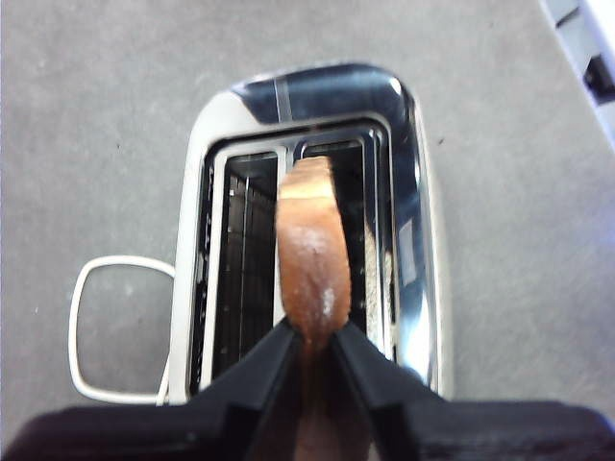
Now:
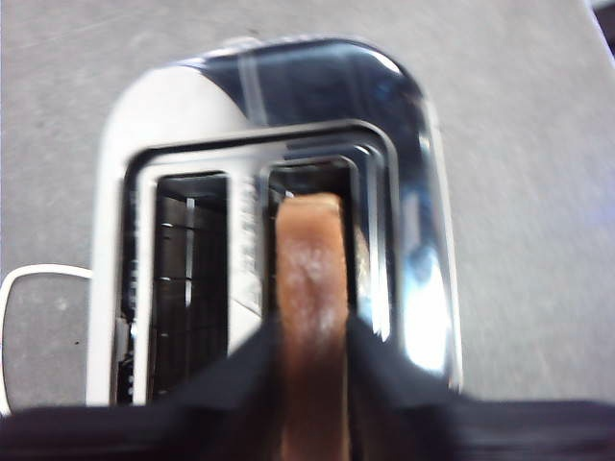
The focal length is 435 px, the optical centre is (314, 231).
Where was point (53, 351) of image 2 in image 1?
[120, 328]
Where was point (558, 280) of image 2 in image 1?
[542, 260]
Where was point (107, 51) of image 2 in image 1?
[176, 87]
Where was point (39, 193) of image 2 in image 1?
[115, 200]
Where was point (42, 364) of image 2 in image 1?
[110, 340]
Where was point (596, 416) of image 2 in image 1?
on the gripper
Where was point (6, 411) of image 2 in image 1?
[75, 382]
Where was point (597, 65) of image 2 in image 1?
[569, 89]
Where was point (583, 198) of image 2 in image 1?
[561, 193]
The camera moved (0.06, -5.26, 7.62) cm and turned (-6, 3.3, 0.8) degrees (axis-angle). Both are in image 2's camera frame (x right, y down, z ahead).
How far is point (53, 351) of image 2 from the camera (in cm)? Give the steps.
Match in image 1: (120, 328)
Lens distortion: small
Corrected for the turn = (120, 328) rotated by (6, -3.3, -0.8) degrees = (94, 286)
Disparity in y = 286 − 351 = -65 px
Pixels from centre = 286 − 231 = 55 px
Depth = (focal length × move down − pixels from centre × move ahead) / disparity = (435 × (-5.26) − 55 × 7.62) / (-65) = (-2288.1 − 419.1) / (-65) = -2707.2 / (-65) = 41.6 cm
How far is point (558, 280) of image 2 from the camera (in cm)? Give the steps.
Match in image 1: (542, 260)
Lens distortion: small
Corrected for the turn = (542, 260) rotated by (6, -3.3, -0.8) degrees = (511, 211)
Disparity in y = 211 − 280 = -69 px
Pixels from centre = 211 − 231 = -20 px
Depth = (focal length × move down − pixels from centre × move ahead) / disparity = (435 × (-5.26) − (-20) × 7.62) / (-69) = (-2288.1 − (-152.4)) / (-69) = -2135.7 / (-69) = 31.0 cm
